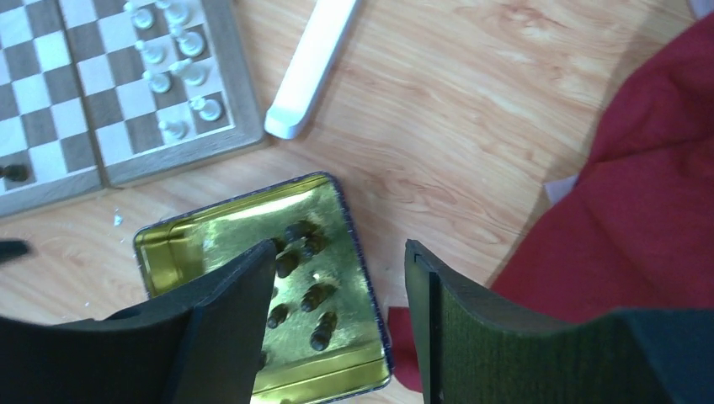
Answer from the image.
### Does the board located at (x=85, y=121) lie on the left-hand or right-hand side of the gripper?
left

### How far ahead of the fingertips is the shiny yellow tray located at (x=184, y=246), measured along the gripper's pointing direction in centimetres?
10.1 cm

### Is the dark pawn located at (x=321, y=337) left or right of the robot hand?
left

### How far off is the red garment located at (x=615, y=250) from the hand's fingertips in centimetres?
21.7 cm

